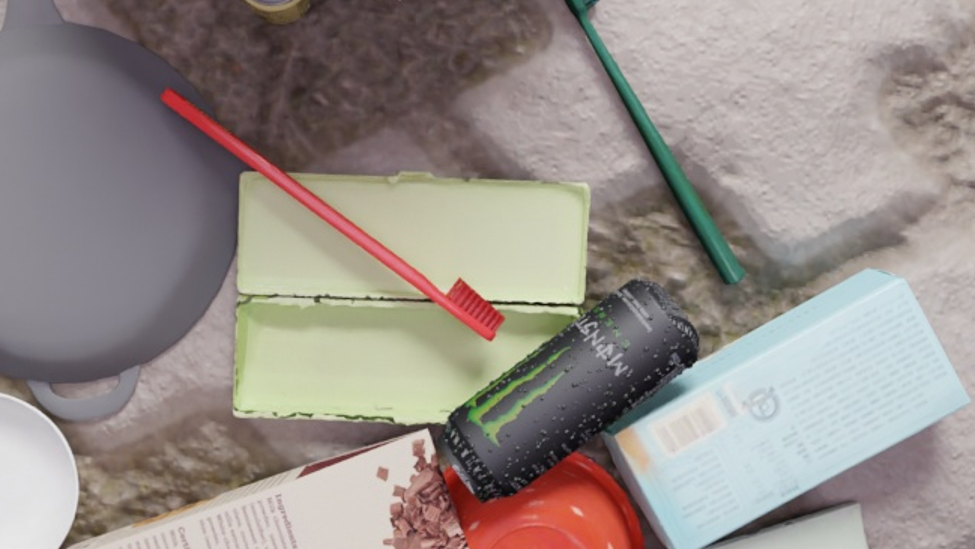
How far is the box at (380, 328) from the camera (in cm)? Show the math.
Edge pixels: (236, 297), (586, 297)
Physical span ≈ 18.6 cm
Apparent span = 586 − 236 = 350 px
Focal length ≈ 1380 px
Distance = focal length × physical span ÷ apparent span = 1380 × 18.6 ÷ 350 = 73.3 cm
